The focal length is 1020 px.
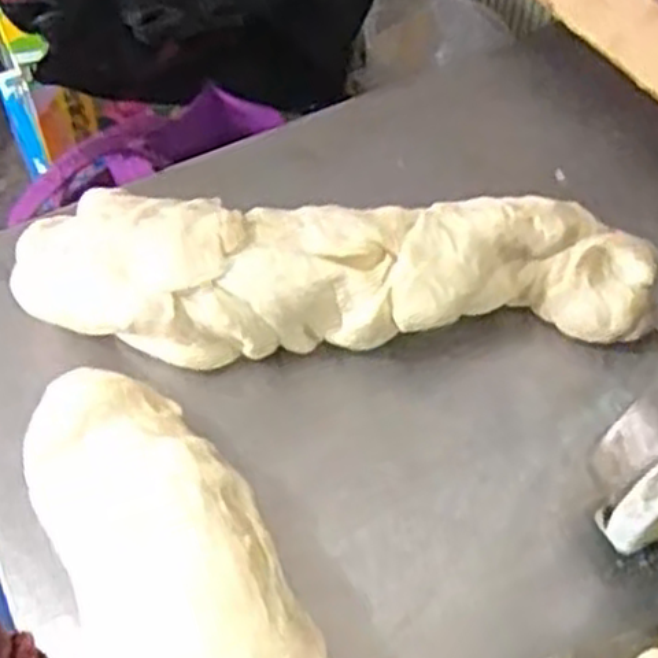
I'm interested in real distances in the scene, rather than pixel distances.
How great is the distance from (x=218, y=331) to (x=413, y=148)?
0.211 metres

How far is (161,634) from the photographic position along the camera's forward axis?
44.7cm

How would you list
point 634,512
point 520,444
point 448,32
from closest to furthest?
point 634,512 → point 520,444 → point 448,32

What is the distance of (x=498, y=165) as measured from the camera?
0.687 meters

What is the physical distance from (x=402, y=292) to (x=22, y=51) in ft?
1.842

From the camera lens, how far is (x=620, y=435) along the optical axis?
1.599ft

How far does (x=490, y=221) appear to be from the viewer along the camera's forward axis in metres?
0.584

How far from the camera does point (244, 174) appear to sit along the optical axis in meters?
0.683

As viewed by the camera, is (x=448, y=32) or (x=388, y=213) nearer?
(x=388, y=213)

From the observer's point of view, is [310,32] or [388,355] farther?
[310,32]

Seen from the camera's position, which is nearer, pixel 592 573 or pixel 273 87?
pixel 592 573

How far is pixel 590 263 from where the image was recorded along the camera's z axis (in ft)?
1.936

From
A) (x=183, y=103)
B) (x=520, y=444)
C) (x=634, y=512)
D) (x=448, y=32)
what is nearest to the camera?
(x=634, y=512)

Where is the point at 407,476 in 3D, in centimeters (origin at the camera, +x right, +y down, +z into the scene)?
(4.0, 7.6, 55.0)

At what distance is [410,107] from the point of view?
696 millimetres

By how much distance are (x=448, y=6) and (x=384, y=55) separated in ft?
0.295

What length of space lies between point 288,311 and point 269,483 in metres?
0.095

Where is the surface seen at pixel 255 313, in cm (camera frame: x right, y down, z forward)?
(-4.1, -0.9, 55.5)

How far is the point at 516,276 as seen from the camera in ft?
1.942

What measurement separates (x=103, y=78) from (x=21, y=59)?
91 mm

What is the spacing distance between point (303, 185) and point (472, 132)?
121 millimetres

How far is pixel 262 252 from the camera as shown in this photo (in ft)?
1.830

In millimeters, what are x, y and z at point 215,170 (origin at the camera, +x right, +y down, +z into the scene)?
(-78, -109, 691)
